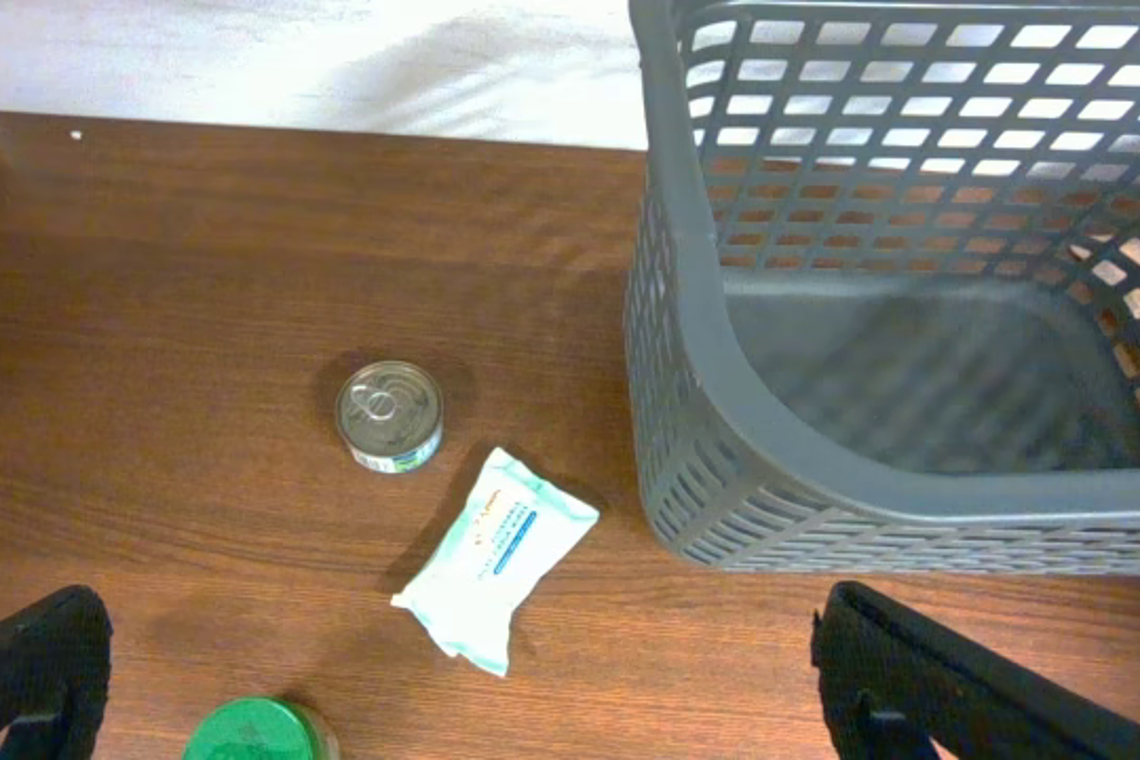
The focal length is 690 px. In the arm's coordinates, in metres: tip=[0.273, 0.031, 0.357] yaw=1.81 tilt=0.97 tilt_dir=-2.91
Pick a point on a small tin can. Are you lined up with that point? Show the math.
Small tin can: at (389, 404)
Where the gripper would land, going straight down: (474, 732)
Gap right in the image ≈ -0.064 m
Gap up in the image ≈ 0.206 m
Image right, in the arm's axes = (cos(yaw), sin(yaw)) = (cos(1.81), sin(1.81)) = (-0.237, 0.972)
Image up, in the arm's axes = (-sin(yaw), cos(yaw)) = (-0.972, -0.237)
Move = gap right × image right + gap up × image up = -0.064 × (-0.237, 0.972) + 0.206 × (-0.972, -0.237) = (-0.185, -0.111) m
Target = tip + move = (0.273, 0.031) + (-0.185, -0.111) = (0.088, -0.080) m
Distance to move = √((-0.185)² + (-0.111)²) = 0.216 m
Lined up (within 0.02 m)? 0.216 ≥ 0.02, so no
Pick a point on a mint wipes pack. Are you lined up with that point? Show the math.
Mint wipes pack: at (520, 526)
Where the gripper would land, going straight down: (474, 732)
Gap right in the image ≈ 0.027 m
Gap up in the image ≈ 0.120 m
Image right, in the arm's axes = (cos(yaw), sin(yaw)) = (cos(1.81), sin(1.81)) = (-0.237, 0.972)
Image up, in the arm's axes = (-sin(yaw), cos(yaw)) = (-0.972, -0.237)
Move = gap right × image right + gap up × image up = 0.027 × (-0.237, 0.972) + 0.120 × (-0.972, -0.237) = (-0.123, -0.002) m
Target = tip + move = (0.273, 0.031) + (-0.123, -0.002) = (0.150, 0.029) m
Distance to move = √((-0.123)² + (-0.002)²) = 0.123 m
Lined up (within 0.02 m)? 0.123 ≥ 0.02, so no
